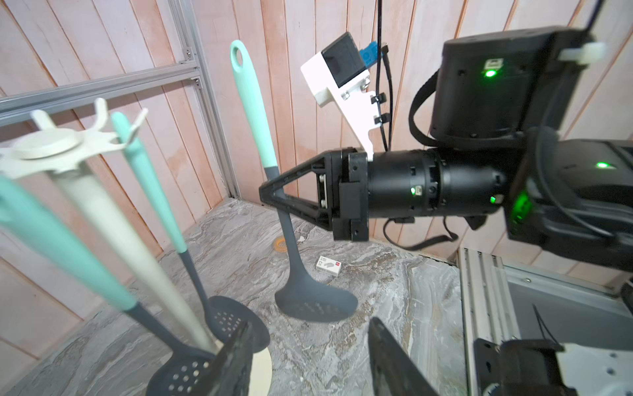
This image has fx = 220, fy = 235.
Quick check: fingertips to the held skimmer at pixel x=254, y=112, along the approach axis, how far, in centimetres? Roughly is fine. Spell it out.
Fourteen centimetres.
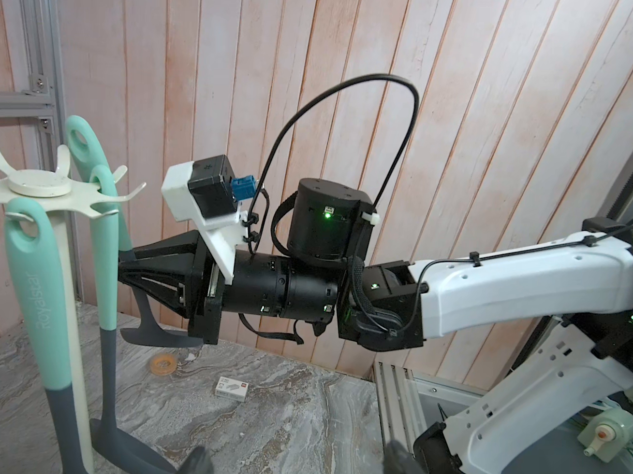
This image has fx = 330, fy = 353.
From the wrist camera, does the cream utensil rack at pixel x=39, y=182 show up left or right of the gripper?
Left.
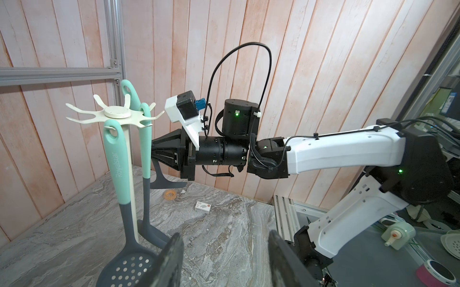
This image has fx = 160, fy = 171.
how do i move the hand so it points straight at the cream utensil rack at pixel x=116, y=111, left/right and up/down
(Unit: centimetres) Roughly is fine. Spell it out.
Left thirteen centimetres and up four centimetres.
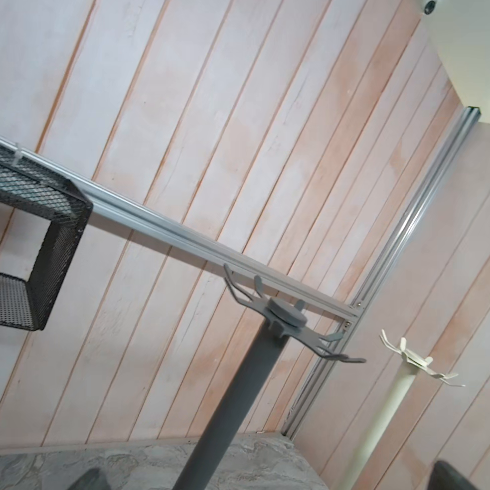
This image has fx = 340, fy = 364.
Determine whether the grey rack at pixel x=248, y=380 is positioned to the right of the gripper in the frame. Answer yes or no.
No.
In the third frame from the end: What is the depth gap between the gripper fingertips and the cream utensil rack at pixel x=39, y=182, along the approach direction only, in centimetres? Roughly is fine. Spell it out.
Eleven centimetres.
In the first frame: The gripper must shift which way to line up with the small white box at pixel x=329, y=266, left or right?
Right.
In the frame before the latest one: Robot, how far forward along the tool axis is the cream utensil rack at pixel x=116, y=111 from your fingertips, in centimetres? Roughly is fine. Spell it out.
Twelve centimetres.
